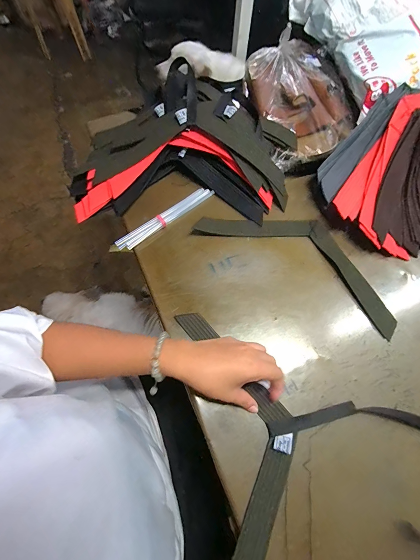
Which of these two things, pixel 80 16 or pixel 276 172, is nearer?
pixel 276 172

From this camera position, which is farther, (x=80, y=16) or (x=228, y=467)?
(x=80, y=16)

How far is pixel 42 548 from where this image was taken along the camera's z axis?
160 mm

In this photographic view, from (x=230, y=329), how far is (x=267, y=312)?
0.208 ft

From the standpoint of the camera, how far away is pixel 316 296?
419mm

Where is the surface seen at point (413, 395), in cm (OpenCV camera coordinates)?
(27.7, 15.7, 36.2)

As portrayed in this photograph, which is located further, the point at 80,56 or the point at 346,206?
the point at 80,56

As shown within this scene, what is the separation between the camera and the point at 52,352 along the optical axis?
0.999 feet

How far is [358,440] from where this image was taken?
1.113 ft

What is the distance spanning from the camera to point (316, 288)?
42.5 cm

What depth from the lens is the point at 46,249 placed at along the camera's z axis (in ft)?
4.10

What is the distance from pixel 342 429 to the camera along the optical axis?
1.125 feet

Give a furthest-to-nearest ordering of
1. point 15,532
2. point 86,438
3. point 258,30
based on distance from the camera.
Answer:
point 258,30 → point 86,438 → point 15,532

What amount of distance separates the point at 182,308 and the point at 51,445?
0.761 ft

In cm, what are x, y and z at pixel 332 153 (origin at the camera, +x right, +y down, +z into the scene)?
(21.0, -21.7, 45.6)

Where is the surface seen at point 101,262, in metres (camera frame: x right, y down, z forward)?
(-0.498, -0.082, 1.222)

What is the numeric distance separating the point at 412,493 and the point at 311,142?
20.75 inches

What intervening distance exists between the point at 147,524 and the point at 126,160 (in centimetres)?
49.9

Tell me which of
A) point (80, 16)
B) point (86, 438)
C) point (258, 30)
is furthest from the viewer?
point (80, 16)

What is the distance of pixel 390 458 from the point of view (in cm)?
33.3

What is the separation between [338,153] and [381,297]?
0.25 m

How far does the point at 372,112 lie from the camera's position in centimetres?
44.0

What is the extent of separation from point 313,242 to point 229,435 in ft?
1.06
